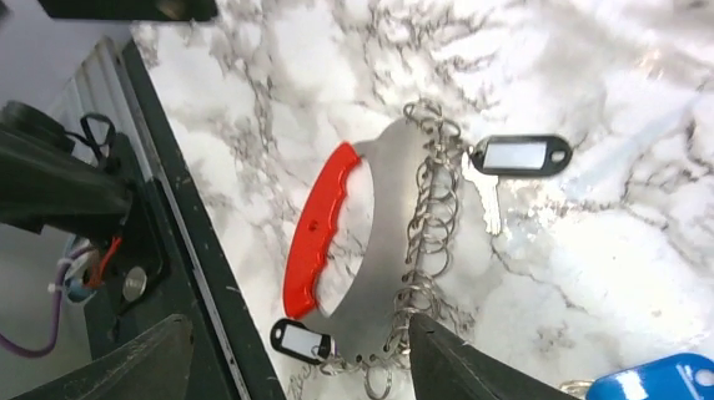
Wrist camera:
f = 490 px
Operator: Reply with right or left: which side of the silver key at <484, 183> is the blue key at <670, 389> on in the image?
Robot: right
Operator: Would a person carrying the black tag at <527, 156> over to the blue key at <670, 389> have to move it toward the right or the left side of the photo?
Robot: right
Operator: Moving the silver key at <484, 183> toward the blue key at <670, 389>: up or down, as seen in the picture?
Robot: down
